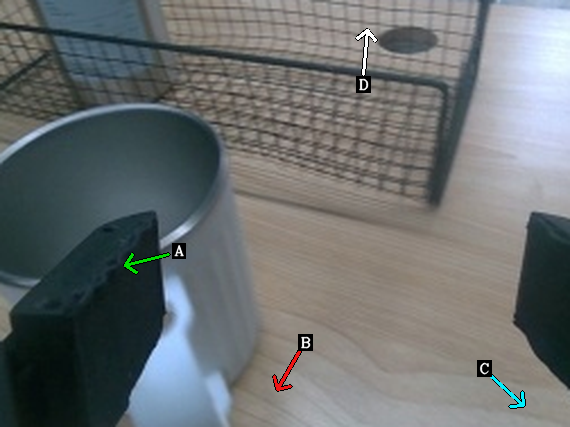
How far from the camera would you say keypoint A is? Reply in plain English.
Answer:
I'd say 3 in.
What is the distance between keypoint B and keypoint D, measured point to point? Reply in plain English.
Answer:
About 13 in.
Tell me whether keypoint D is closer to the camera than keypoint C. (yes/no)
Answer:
no
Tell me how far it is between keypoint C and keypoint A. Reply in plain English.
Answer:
That's roughly 7 in.
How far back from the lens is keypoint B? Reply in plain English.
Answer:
Its depth is about 8 in.
